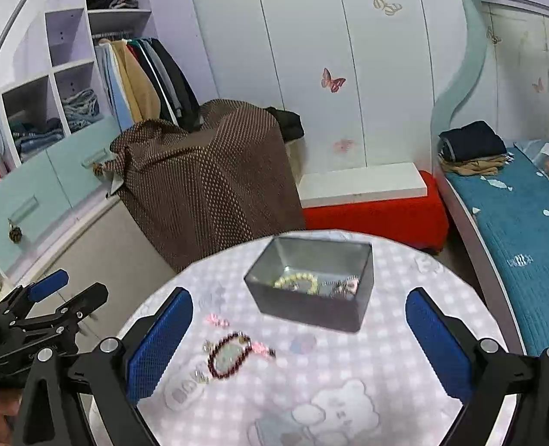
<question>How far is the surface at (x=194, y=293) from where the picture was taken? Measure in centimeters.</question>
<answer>43.4cm</answer>
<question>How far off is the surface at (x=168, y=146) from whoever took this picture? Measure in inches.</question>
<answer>33.9in</answer>
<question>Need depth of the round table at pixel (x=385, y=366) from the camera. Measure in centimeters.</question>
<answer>24.2cm</answer>
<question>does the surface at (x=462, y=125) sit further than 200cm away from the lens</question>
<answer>No</answer>
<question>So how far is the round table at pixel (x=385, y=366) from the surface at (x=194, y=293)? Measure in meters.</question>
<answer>0.323m</answer>
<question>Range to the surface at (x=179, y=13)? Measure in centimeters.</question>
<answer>104.6cm</answer>
